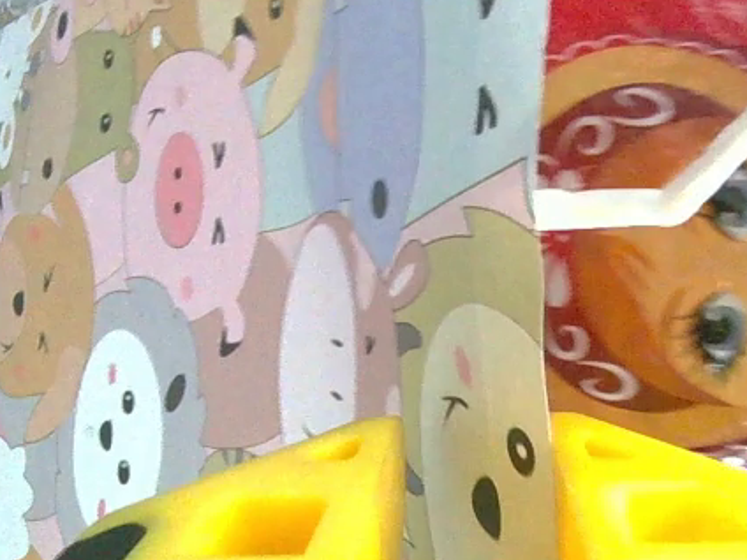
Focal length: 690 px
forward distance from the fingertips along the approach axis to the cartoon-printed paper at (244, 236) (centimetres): 4.5
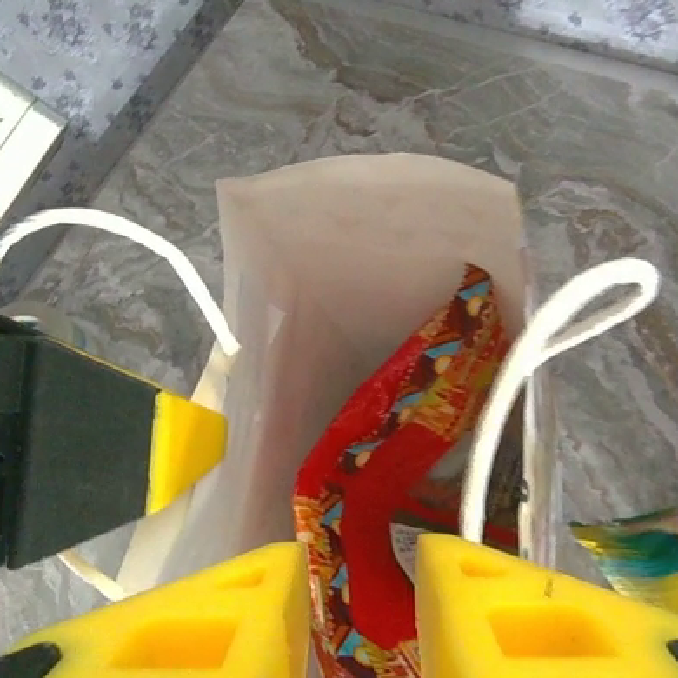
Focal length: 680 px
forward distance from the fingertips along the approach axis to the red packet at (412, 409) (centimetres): 16.8
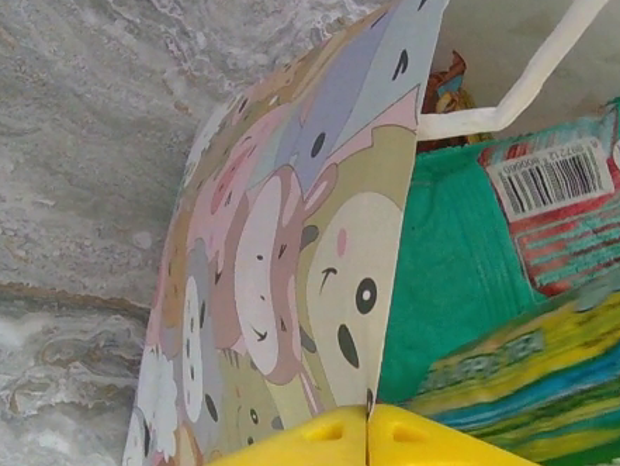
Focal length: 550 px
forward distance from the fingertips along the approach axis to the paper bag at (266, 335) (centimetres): 4.7
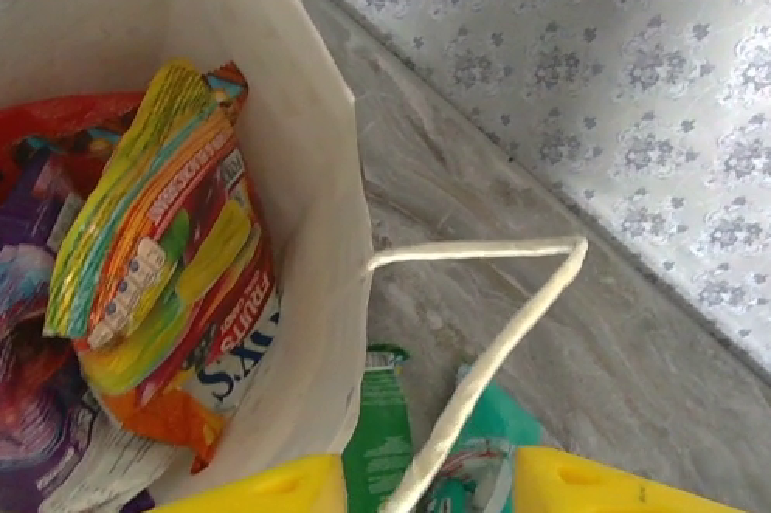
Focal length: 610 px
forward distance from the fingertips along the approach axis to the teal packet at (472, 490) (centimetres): 23.1
